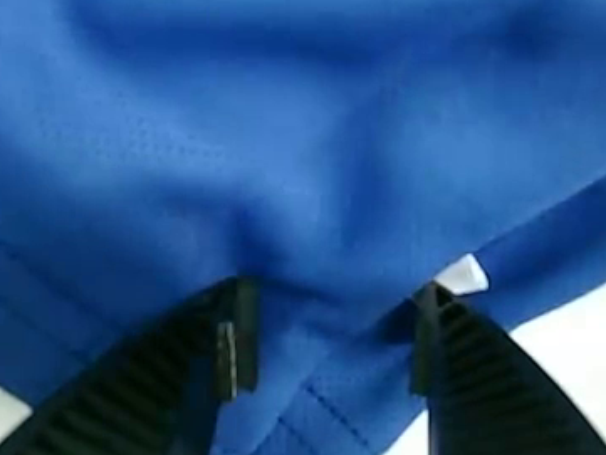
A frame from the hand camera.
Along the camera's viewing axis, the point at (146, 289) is 5.2 inches out.
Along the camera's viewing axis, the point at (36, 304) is 5.2 inches out.
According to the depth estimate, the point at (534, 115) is 4.9 inches from the camera.
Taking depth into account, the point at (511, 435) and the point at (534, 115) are 2.2 inches apart.
